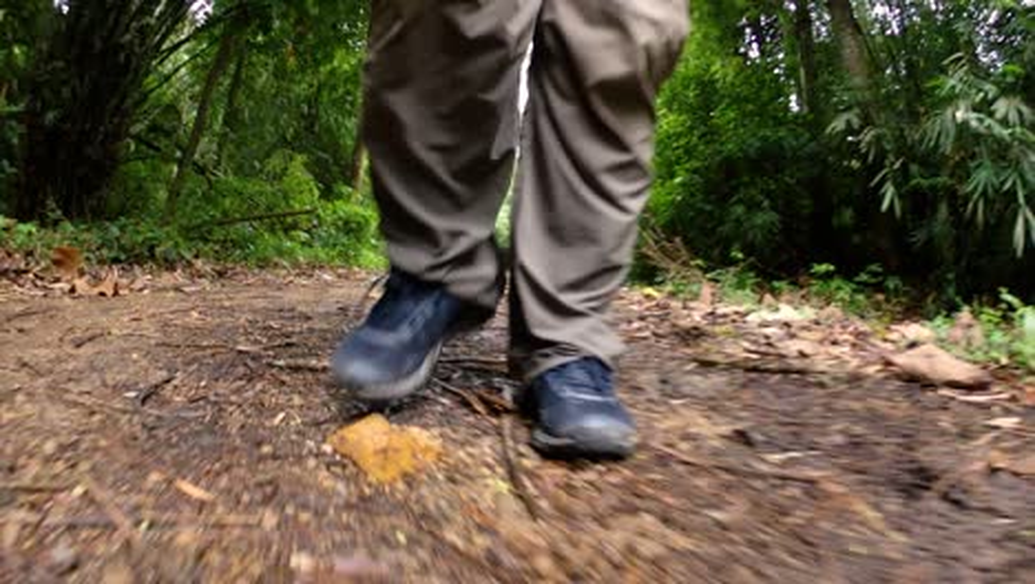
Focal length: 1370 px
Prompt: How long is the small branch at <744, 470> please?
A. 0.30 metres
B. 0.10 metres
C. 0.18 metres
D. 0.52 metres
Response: C. 0.18 metres

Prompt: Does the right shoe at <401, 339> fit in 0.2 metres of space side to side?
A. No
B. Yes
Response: B. Yes

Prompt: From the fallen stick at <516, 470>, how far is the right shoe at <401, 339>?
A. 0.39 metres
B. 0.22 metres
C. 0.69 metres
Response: B. 0.22 metres

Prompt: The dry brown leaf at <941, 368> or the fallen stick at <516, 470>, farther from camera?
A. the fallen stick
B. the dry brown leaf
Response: B. the dry brown leaf

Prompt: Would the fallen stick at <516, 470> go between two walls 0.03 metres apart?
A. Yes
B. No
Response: A. Yes

